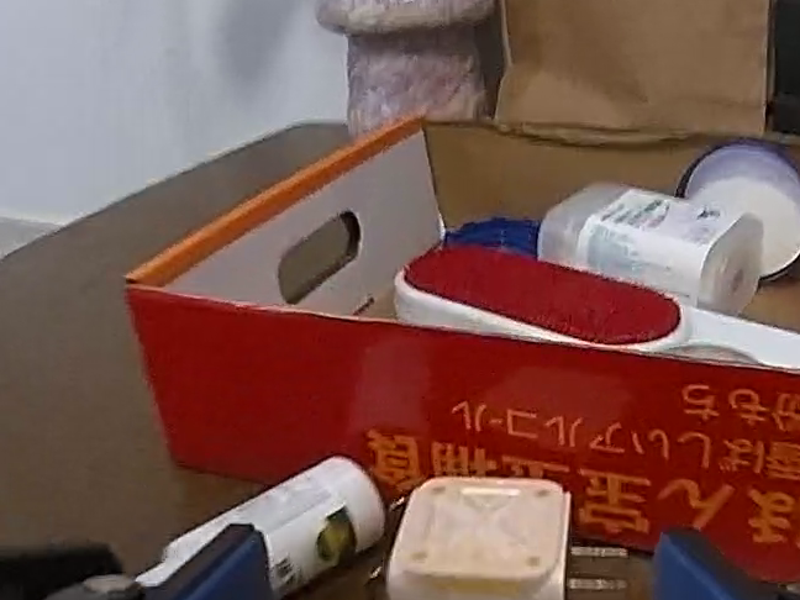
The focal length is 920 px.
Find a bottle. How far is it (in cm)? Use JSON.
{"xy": [288, 527], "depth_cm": 24.1}
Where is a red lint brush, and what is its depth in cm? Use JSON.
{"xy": [541, 306], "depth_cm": 34.7}
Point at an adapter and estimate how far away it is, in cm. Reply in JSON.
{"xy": [482, 590], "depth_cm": 21.1}
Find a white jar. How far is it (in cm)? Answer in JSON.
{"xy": [648, 240], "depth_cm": 36.6}
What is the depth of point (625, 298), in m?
0.348
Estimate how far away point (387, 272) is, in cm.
43.8
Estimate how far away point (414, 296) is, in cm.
37.2
